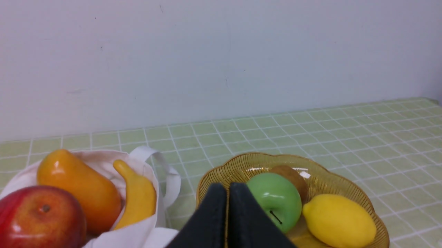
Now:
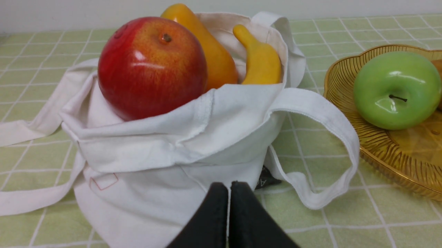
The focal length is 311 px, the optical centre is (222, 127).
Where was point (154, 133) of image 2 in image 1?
out of view
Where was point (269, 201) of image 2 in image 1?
out of view
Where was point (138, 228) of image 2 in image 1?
out of view
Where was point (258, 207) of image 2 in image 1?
on the gripper
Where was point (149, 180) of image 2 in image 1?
out of view
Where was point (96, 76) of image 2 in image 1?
out of view
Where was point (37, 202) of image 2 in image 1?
out of view
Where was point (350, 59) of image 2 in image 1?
[217, 169]
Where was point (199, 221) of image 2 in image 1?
on the gripper
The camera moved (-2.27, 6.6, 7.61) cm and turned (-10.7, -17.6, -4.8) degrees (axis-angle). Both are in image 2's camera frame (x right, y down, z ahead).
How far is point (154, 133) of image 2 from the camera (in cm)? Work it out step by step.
Match in image 1: out of view, so can't triangulate
Depth ≈ 21.2 cm
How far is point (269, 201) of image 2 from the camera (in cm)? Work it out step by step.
Match in image 1: out of view, so can't triangulate
Depth ≈ 27.5 cm
